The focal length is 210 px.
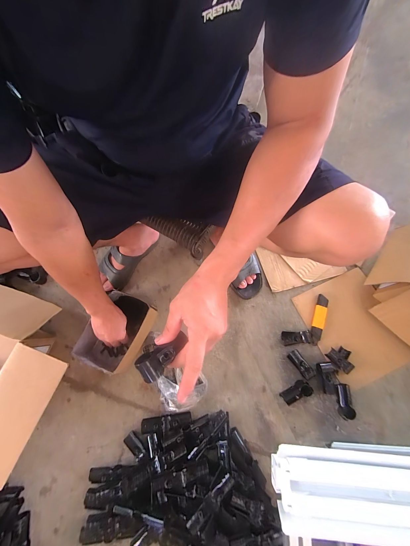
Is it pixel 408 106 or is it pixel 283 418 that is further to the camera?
pixel 408 106

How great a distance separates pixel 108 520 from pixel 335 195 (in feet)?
2.75

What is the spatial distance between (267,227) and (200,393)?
488mm

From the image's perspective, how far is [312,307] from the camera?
0.65 meters

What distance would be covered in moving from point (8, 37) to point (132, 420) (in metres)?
0.72

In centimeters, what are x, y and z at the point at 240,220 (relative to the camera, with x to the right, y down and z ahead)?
(5.1, -7.5, 29.8)

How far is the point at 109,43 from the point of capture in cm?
19.2

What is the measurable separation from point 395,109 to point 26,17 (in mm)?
1397

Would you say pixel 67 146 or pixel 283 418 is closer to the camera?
pixel 67 146

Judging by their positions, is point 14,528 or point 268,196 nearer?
point 268,196

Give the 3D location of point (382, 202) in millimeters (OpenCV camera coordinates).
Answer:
(248, -99, 292)

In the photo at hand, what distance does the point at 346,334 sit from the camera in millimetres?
619

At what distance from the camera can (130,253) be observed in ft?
2.08

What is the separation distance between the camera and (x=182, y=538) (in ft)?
1.58

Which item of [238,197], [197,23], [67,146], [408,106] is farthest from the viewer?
[408,106]

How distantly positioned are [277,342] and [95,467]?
0.59m

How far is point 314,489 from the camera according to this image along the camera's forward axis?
0.38m

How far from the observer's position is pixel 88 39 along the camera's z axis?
0.19 meters

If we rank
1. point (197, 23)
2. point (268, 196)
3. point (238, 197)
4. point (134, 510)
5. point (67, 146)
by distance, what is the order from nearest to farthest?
1. point (197, 23)
2. point (268, 196)
3. point (238, 197)
4. point (67, 146)
5. point (134, 510)

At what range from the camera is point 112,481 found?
51.9 centimetres

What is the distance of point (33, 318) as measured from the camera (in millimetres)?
561

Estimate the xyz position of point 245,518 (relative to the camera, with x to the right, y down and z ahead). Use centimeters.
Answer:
(9.7, 59.2, 50.5)

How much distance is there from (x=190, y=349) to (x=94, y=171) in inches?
14.35
